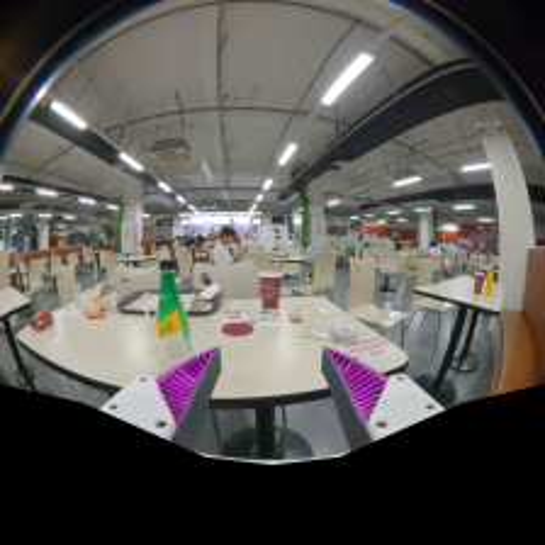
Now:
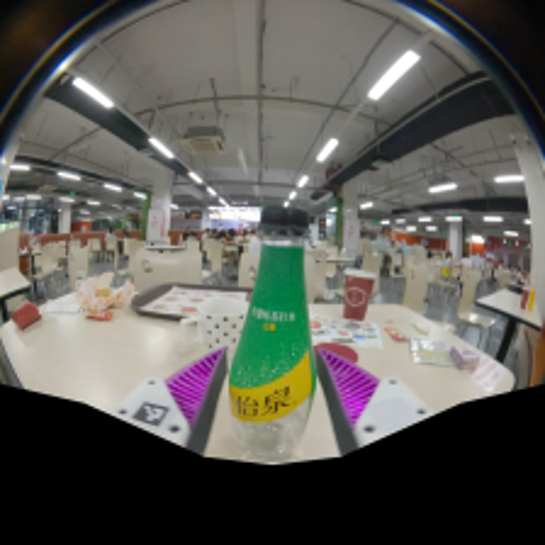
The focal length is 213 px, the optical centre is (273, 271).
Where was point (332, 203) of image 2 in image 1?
[298, 202]
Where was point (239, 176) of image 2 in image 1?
[206, 183]
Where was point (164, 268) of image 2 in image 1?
[138, 278]
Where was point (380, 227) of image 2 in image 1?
[349, 222]
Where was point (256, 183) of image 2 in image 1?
[223, 188]
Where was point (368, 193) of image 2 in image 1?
[334, 191]
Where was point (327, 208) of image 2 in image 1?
[294, 207]
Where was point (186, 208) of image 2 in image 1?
[157, 216]
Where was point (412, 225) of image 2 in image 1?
[382, 218]
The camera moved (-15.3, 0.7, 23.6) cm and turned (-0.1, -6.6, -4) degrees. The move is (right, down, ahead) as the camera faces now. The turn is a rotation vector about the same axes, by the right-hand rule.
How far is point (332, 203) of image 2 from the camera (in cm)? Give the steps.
In image 1: (298, 202)
Lens distortion: small
Corrected for the turn = (298, 202) rotated by (0.1, 6.6, 4) degrees = (328, 203)
Disparity in x = 328 - 332 = -4 px, too small to triangulate
Depth ≈ 723.2 cm
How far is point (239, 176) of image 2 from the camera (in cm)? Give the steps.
In image 1: (206, 183)
Lens distortion: too large to triangulate
Depth ≈ 686.1 cm
